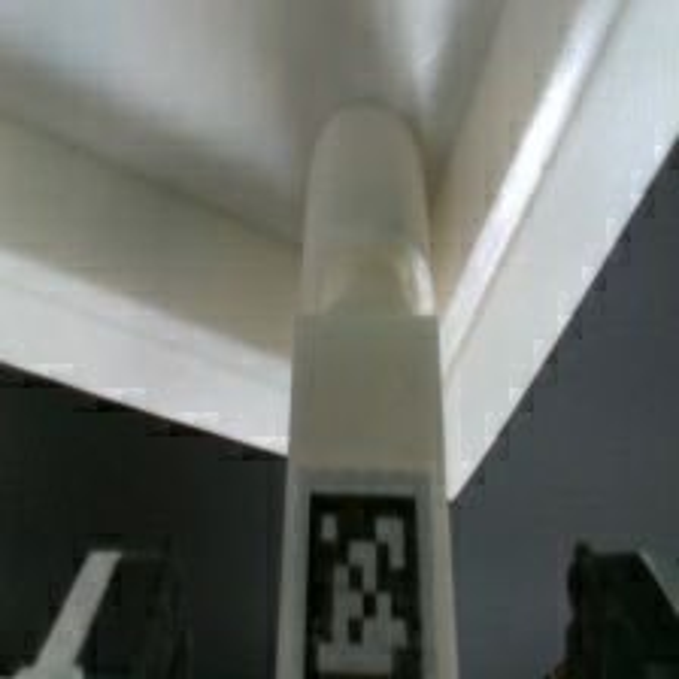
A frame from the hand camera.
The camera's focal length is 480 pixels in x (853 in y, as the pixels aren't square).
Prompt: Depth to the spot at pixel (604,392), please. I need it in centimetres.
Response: 17.8

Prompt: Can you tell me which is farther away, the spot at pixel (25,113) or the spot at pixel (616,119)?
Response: spot at pixel (25,113)

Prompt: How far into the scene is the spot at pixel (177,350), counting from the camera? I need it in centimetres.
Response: 13.0

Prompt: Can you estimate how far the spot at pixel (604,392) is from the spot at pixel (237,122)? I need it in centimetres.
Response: 14.2

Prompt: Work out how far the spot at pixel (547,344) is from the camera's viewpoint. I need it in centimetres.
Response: 12.1

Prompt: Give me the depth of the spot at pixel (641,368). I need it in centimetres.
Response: 17.2

